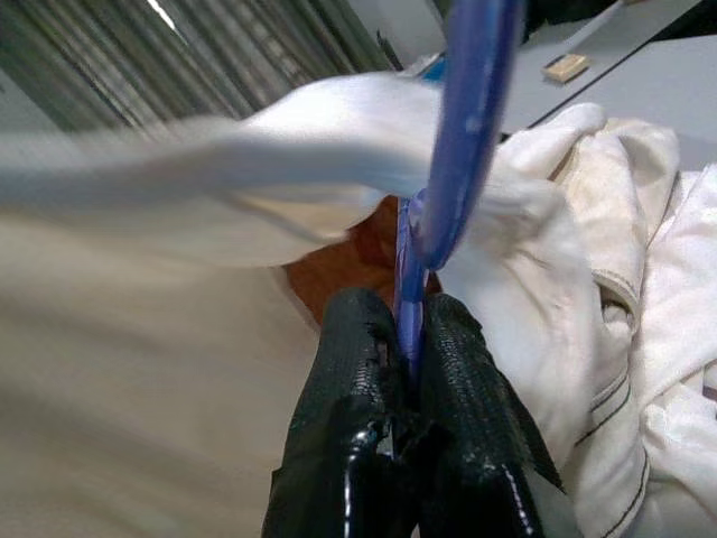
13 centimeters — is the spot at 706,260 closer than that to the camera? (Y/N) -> N
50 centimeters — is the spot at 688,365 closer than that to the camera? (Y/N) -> Y
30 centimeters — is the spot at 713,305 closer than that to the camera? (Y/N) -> Y
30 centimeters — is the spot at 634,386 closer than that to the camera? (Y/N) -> Y
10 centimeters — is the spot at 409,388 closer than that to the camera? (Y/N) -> Y
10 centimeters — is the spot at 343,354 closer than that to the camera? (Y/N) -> Y
